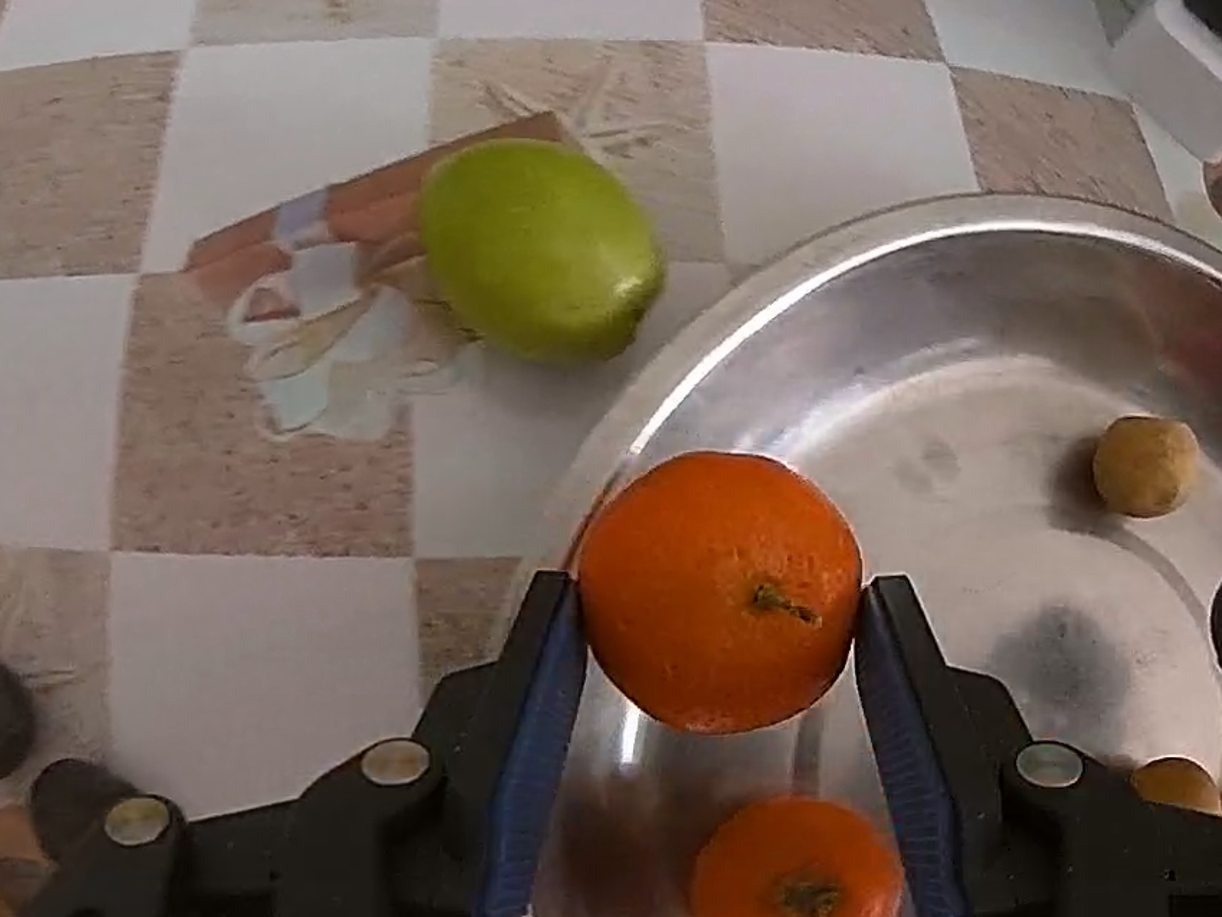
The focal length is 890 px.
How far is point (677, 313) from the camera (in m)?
0.185
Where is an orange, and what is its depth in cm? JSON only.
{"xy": [723, 573], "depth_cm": 10.6}
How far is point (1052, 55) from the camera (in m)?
0.235
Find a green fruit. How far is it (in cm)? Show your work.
Location: (539, 249)
Edges: (484, 338), (586, 156)
Apparent size = √((586 - 484)² + (338 - 156)²) = 209 px
True size ≈ 3.7 cm
Distance = focal length × true size / apparent size = 890 × 3.7 / 209 = 15.8 cm
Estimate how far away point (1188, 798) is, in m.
0.148
